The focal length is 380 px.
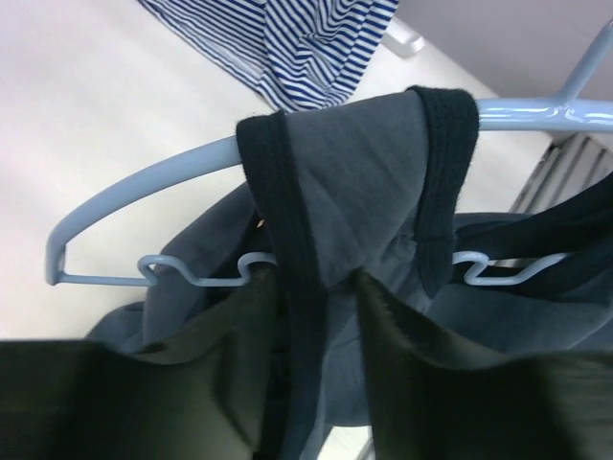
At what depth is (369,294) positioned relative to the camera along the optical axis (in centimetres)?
11.4

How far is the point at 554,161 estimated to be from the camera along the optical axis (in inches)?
21.93

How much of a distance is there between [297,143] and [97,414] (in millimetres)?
86

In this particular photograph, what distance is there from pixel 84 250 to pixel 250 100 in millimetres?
252

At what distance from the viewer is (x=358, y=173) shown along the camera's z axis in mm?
114

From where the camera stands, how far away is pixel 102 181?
0.379 meters

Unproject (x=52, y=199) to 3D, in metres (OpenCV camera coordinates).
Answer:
(-0.253, -0.030, 0.361)

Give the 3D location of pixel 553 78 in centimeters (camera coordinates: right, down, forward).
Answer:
(35.8, -22.6, 54.8)

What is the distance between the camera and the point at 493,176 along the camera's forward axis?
504 millimetres

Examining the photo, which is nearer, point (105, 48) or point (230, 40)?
point (105, 48)

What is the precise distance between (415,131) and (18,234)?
0.382m

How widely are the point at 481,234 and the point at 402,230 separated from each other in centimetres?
6.6

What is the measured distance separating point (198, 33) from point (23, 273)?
0.348 metres

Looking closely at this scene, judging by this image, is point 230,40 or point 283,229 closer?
point 283,229

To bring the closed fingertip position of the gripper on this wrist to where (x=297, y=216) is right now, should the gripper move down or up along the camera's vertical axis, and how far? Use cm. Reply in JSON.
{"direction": "up", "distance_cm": 2.4}

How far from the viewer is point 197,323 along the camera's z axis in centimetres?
9.2

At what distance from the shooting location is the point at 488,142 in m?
0.527

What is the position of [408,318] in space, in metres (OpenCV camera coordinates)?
(0.024, 0.022, 0.093)

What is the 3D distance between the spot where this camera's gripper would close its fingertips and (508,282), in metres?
0.109

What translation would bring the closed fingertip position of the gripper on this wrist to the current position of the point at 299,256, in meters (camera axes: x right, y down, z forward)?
(-0.005, -0.011, -0.027)

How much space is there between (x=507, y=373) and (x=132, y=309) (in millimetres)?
343

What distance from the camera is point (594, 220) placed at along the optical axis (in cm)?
15.8

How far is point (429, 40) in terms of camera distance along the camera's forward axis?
60.7 cm

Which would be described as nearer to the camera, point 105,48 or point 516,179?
point 105,48

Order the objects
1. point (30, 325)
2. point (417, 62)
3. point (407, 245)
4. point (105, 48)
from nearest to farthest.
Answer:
point (407, 245) < point (30, 325) < point (105, 48) < point (417, 62)

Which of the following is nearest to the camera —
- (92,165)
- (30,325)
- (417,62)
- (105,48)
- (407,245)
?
(407,245)

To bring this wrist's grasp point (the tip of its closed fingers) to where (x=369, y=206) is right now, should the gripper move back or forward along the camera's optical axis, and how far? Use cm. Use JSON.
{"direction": "back", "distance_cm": 3.1}
